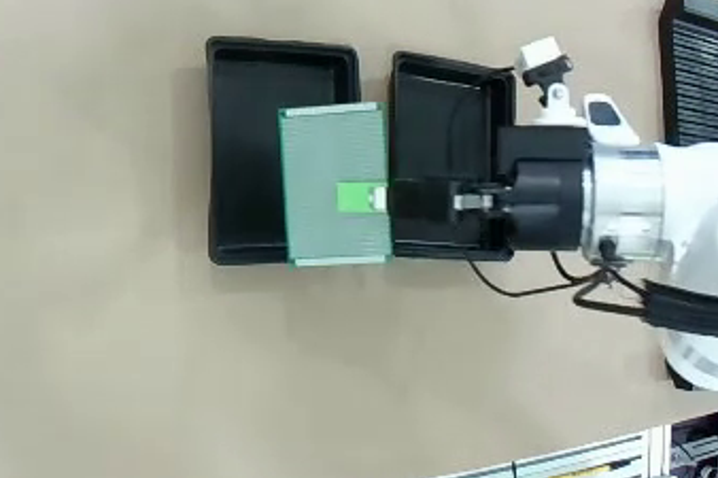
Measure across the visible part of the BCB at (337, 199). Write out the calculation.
Actual size ≈ 11.8 cm
Edge pixels: (331, 104), (341, 263)
Apparent size = sqrt((341 - 331)^2 + (263 - 104)^2) = 159 px
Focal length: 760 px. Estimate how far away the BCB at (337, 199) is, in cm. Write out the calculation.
Distance from the camera = focal length * actual size / apparent size = 760 * 11.8 / 159 = 56.4 cm
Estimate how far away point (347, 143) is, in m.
0.554
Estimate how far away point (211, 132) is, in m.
0.626
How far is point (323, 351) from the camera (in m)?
0.687
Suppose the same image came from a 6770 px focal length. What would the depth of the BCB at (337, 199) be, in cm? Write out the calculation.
Distance from the camera = focal length * actual size / apparent size = 6770 * 11.8 / 159 = 502.4 cm
